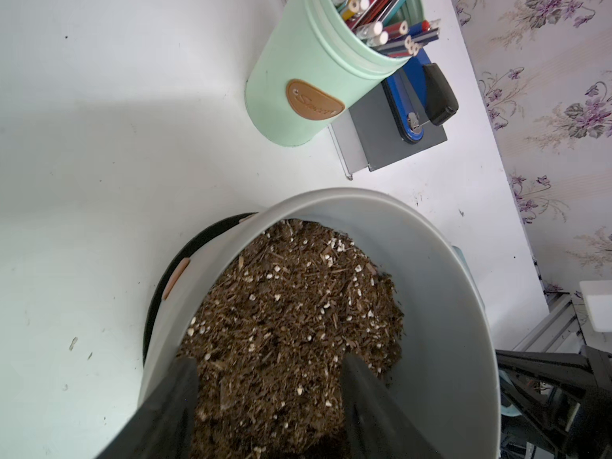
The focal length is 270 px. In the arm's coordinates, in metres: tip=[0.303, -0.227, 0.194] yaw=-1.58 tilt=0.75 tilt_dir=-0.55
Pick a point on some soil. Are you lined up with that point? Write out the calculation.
Soil: pixel (298, 305)
Spot straight below the gripper: (214, 322)
Offset right in the image: about 0.059 m
Offset up in the image: about 0.007 m
Image right, in the arm's axes = (cos(yaw), sin(yaw)) = (cos(-1.58), sin(-1.58)) = (-0.009, -1.000)
Image up, in the arm's axes = (-sin(yaw), cos(yaw)) = (1.000, -0.009)
Move = offset right * image right + offset up * image up = 0.059 * (-0.009, -1.000) + 0.007 * (1.000, -0.009) = (0.006, -0.059) m
New position = tip + move = (0.303, -0.227) + (0.006, -0.059) = (0.309, -0.286) m
Length of the move = sqrt(0.006^2 + (-0.059)^2) = 0.059 m
Lined up (within 0.02 m)? 0.059 >= 0.02, so no
